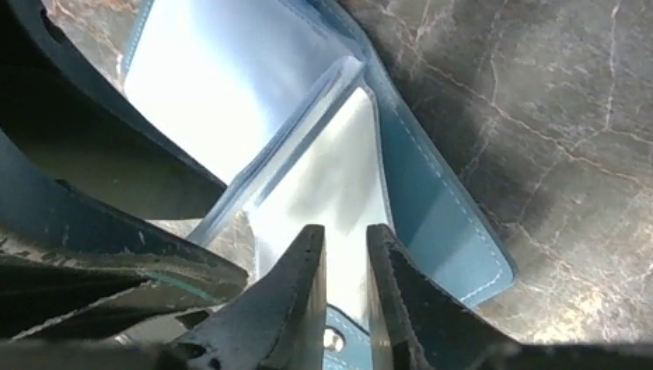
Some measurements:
[request] How far away from the viewer does the spot at pixel (558, 49) sit?
A) 146 millimetres
B) 288 millimetres
[reply] A)
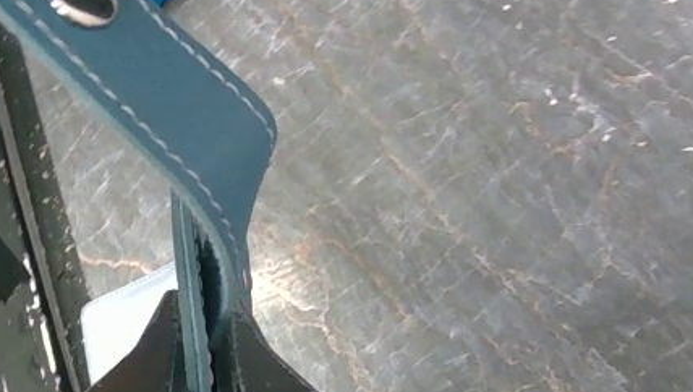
[request] How far away from the viewer does the spot at pixel (306, 303) sit?
A) 666 millimetres
B) 386 millimetres
C) 224 millimetres
[reply] B)
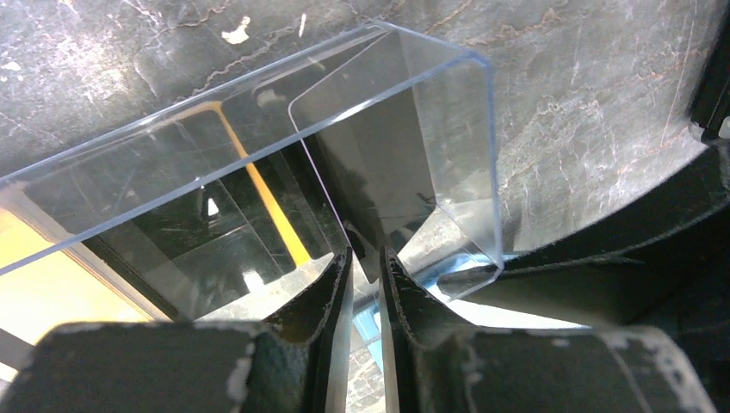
[request] How far away from the viewer does the spot at pixel (135, 41) sit?
A) 117 millimetres
B) 200 millimetres
C) 68 millimetres
D) 344 millimetres
[reply] A)
